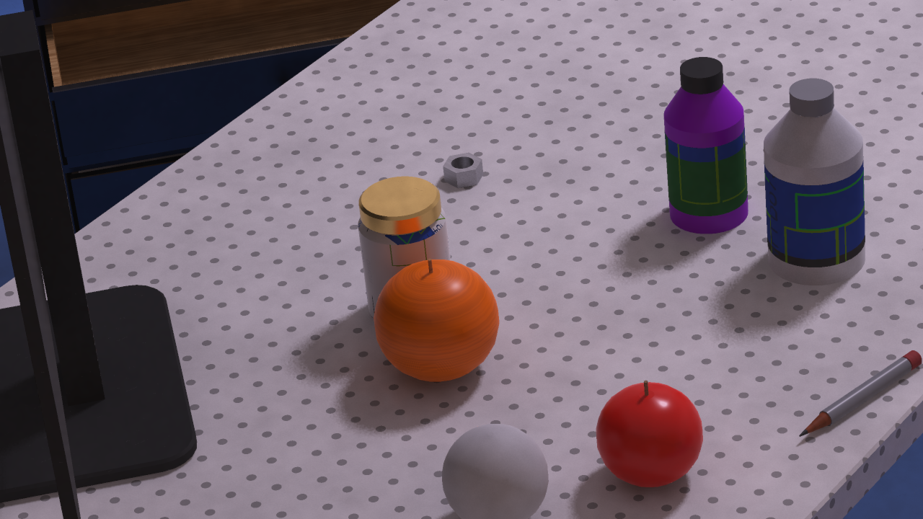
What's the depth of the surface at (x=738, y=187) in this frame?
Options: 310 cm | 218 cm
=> 218 cm
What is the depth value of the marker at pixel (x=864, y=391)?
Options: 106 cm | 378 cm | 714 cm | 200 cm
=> 200 cm
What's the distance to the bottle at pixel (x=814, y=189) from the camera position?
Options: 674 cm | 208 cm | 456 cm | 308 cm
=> 208 cm
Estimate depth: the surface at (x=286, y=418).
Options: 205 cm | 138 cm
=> 205 cm
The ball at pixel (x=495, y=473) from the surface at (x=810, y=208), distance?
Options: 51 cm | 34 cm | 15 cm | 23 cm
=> 34 cm
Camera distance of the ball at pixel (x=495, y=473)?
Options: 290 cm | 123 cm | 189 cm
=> 189 cm
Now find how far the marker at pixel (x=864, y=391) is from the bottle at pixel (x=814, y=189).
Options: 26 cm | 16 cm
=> 16 cm
